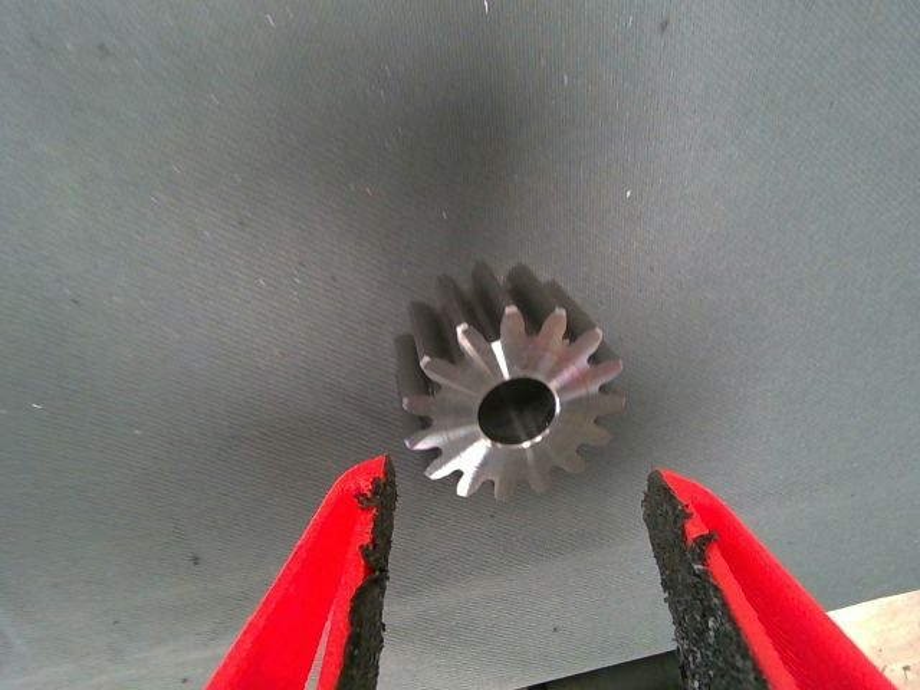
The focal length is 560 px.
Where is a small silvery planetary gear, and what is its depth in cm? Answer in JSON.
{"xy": [506, 373], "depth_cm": 9.7}
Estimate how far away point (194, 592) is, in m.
0.14
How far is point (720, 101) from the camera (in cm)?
10.9
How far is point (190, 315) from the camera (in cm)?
10.8
